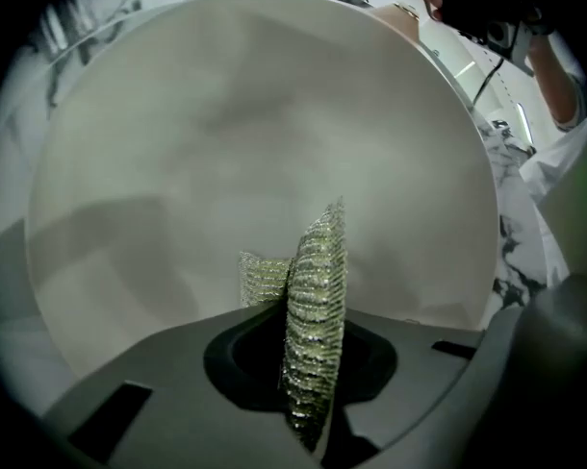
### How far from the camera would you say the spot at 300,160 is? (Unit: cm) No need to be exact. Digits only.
11

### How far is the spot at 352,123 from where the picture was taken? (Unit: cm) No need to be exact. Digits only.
10

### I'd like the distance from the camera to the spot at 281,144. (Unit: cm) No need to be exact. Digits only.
11

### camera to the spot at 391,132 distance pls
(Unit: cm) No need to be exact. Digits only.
10

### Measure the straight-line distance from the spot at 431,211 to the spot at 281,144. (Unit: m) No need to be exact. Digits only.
0.15

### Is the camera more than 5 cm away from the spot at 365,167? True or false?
True

